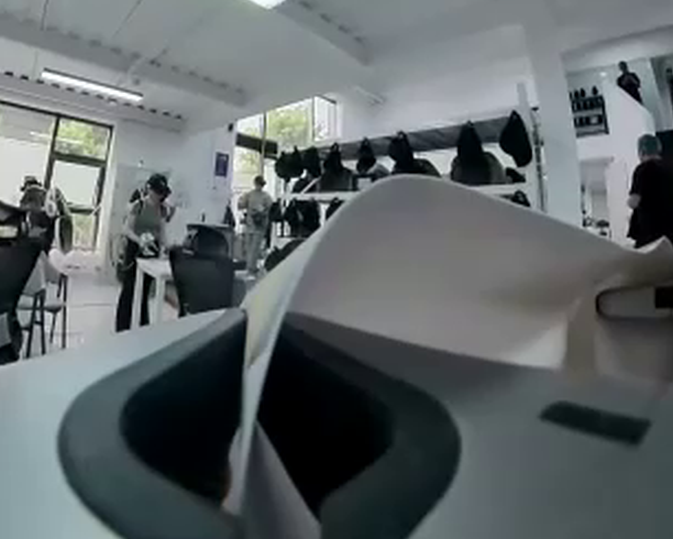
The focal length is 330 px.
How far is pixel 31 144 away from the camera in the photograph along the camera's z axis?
2.913 m

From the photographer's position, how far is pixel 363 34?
2439 mm

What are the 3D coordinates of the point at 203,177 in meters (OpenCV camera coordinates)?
(-2.031, -1.364, 4.722)

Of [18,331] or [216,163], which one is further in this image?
[216,163]

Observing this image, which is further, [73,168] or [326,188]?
[73,168]

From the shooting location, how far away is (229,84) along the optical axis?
3395 millimetres

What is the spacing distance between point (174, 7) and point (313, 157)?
5.531ft

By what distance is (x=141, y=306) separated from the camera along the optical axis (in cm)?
264.3

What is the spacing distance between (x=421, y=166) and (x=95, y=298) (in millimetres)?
3642

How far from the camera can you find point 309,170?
2.558 metres

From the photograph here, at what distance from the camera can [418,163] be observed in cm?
212.8

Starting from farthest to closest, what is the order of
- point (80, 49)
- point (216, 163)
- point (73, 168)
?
point (216, 163), point (73, 168), point (80, 49)

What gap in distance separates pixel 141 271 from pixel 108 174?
219.6 cm

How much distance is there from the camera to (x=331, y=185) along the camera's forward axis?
8.598ft

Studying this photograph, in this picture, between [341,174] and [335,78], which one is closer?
[341,174]

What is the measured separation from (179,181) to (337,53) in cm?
315.2

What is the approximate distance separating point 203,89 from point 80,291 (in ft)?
9.607

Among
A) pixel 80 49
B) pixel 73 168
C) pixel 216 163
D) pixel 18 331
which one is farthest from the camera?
pixel 216 163

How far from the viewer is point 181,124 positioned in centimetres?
423.8

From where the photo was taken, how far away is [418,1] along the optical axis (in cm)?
197.7

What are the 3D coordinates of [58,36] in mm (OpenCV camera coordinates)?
(-2573, -2056, 1840)

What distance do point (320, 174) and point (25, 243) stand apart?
2.049m

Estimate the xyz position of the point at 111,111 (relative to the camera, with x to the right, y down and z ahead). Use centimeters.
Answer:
(-304.8, -202.7, 345.5)
